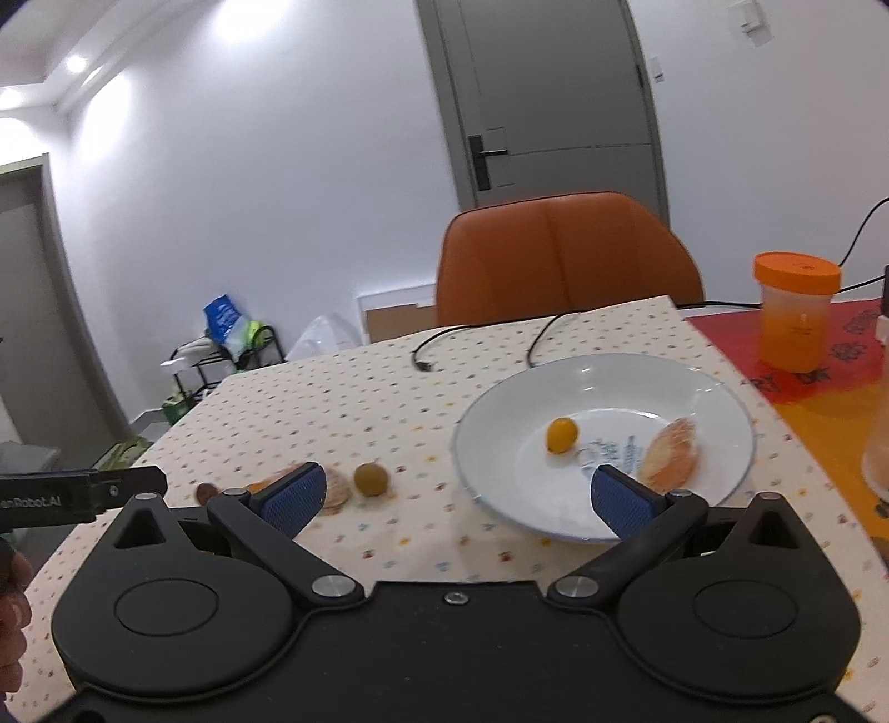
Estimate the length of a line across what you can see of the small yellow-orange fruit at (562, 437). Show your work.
Real span ~ 2.6 cm
Edge pixels: (562, 417), (562, 454)
Span in pixels = 454 - 417 = 37 px
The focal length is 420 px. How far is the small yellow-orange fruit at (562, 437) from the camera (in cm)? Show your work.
Distance from the camera = focal length * real span / span in pixels = 420 * 2.6 / 37 = 29.5 cm
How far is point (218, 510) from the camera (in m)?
0.074
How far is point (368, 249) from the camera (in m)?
1.692
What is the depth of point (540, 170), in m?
1.489
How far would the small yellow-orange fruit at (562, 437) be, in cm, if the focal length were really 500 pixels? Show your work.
Distance from the camera = focal length * real span / span in pixels = 500 * 2.6 / 37 = 35.1 cm
